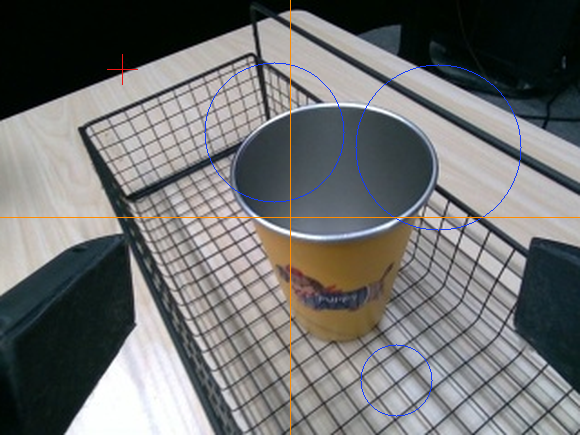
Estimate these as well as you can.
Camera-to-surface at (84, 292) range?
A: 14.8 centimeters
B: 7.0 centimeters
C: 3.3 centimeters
B
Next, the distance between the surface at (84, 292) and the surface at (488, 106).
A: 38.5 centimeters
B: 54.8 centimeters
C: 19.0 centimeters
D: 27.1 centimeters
A
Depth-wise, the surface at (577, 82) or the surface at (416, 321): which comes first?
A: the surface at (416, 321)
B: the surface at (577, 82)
A
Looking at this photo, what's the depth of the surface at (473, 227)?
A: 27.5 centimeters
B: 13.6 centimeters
A
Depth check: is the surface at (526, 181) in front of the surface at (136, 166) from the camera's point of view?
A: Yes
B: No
A
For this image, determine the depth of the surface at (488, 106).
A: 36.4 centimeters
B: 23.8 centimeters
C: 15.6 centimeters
A
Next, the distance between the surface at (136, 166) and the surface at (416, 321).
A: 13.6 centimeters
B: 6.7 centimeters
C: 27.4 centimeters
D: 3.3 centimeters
C
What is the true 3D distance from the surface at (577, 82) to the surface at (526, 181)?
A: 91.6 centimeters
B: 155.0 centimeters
B
